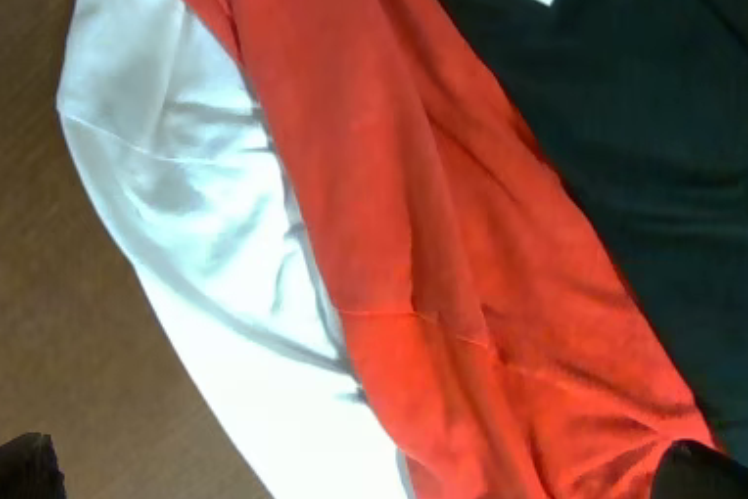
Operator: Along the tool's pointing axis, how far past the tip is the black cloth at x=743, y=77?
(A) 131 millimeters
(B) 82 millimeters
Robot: (A)
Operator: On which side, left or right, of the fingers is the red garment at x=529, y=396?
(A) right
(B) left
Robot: (A)
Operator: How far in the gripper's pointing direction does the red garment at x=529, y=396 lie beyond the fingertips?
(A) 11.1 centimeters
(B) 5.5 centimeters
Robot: (A)
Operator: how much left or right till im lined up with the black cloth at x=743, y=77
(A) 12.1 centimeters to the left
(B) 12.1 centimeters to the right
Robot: (B)
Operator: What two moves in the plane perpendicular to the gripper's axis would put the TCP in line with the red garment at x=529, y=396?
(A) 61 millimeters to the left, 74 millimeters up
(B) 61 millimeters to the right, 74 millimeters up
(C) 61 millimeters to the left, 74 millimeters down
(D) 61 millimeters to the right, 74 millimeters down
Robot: (D)
